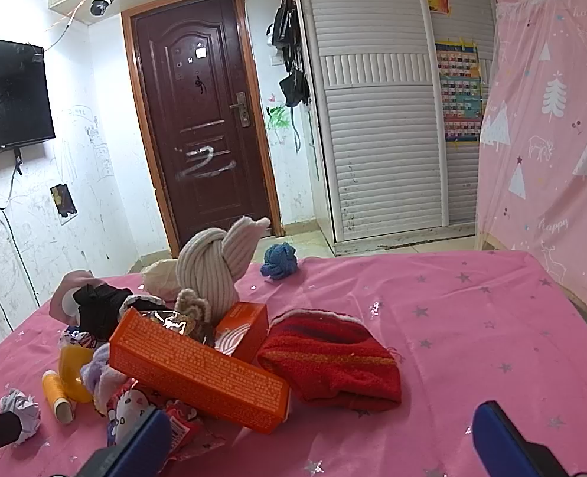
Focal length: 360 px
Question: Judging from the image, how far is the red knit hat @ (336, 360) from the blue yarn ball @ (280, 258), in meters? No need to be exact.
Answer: approximately 0.17 meters

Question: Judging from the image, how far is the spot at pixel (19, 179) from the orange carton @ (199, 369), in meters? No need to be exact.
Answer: approximately 1.80 meters

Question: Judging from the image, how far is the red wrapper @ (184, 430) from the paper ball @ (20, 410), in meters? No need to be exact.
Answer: approximately 0.13 meters

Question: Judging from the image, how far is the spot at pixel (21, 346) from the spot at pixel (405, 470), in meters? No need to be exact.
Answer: approximately 0.39 meters

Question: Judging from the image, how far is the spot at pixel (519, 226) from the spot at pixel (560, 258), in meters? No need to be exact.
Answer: approximately 0.28 meters

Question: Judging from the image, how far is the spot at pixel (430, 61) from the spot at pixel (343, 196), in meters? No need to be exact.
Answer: approximately 1.05 meters

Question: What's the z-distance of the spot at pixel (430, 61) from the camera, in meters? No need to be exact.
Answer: approximately 1.95 meters

